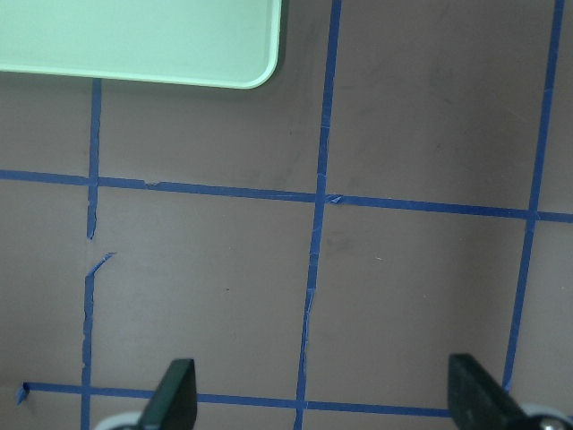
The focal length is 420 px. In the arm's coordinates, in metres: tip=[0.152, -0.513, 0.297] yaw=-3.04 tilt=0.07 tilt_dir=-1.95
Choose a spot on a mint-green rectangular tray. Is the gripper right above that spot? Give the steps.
Mint-green rectangular tray: at (193, 42)
Going straight down, the gripper lands at: (293, 257)
Gap right in the image ≈ -0.099 m
Gap up in the image ≈ 0.226 m
Image right, in the arm's axes = (cos(yaw), sin(yaw)) = (cos(-3.04), sin(-3.04)) = (-0.995, -0.101)
Image up, in the arm's axes = (-sin(yaw), cos(yaw)) = (0.101, -0.995)
Move = gap right × image right + gap up × image up = -0.099 × (-0.995, -0.101) + 0.226 × (0.101, -0.995) = (0.121, -0.215) m
Target = tip + move = (0.152, -0.513) + (0.121, -0.215) = (0.273, -0.728) m
Length of the move = √(0.121² + (-0.215)²) = 0.247 m
Lined up (within 0.02 m)? 0.247 ≥ 0.02, so no
